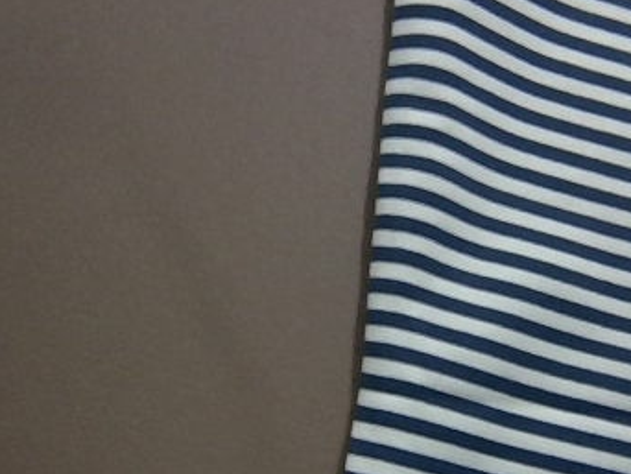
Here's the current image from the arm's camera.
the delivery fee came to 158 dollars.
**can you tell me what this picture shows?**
a close-up of navy and white striped fabric beside a plain brownish surface.

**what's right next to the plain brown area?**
a striped piece of fabric

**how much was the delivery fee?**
it was 158 dollars.

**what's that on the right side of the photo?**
navy and white striped cloth

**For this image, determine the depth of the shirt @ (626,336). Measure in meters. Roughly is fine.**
about 0.18 m

